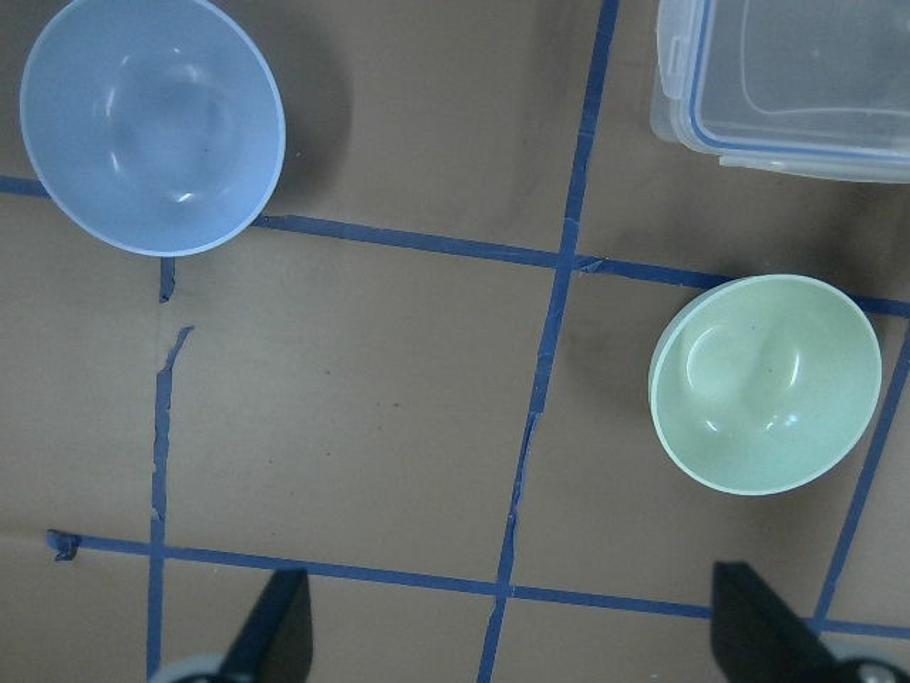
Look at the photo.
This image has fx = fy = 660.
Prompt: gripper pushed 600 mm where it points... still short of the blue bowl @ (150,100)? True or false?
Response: false

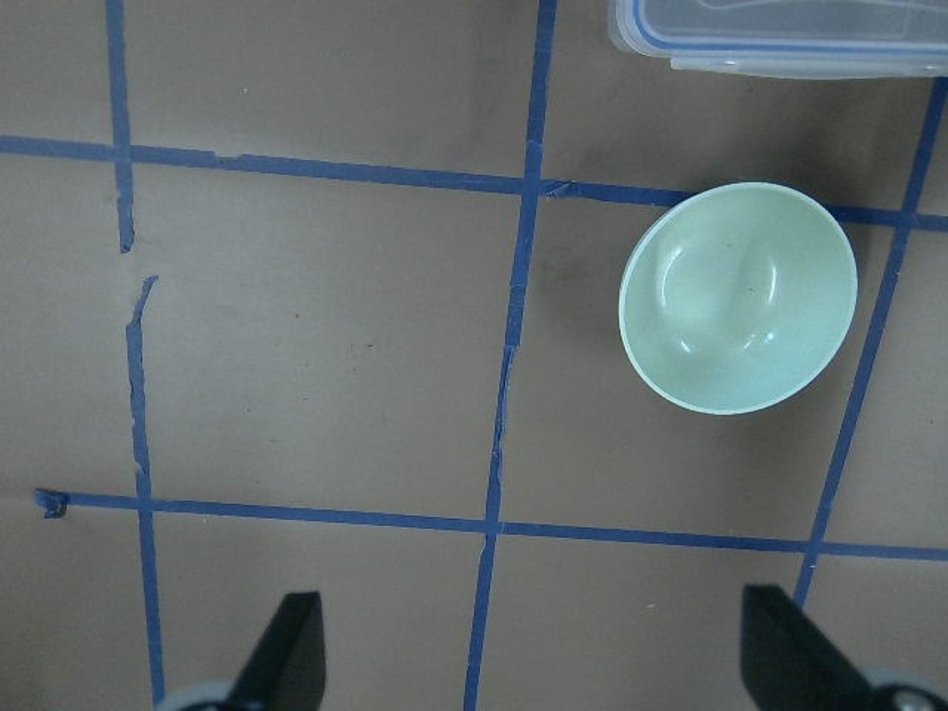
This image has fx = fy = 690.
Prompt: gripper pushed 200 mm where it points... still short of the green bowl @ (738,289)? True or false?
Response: true

